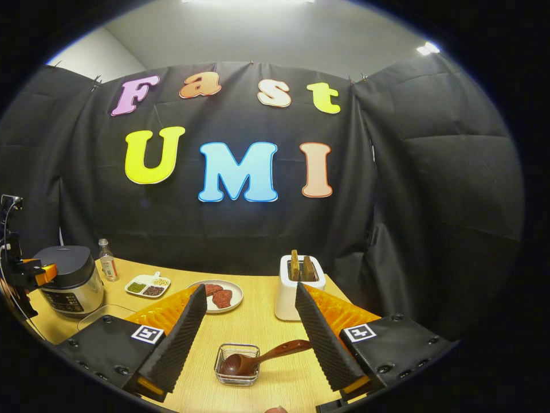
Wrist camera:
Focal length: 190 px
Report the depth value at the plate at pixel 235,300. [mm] 524 mm or so.
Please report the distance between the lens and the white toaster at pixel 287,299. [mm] Approximately 420 mm.
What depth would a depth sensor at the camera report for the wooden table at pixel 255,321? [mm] Maybe 434 mm.
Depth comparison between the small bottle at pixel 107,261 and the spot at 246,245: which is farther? The spot at 246,245 is the farther one.
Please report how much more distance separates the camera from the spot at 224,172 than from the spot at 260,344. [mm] I'd say 478 mm.
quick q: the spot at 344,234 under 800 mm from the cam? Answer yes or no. No.
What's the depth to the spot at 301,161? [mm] About 901 mm from the camera.
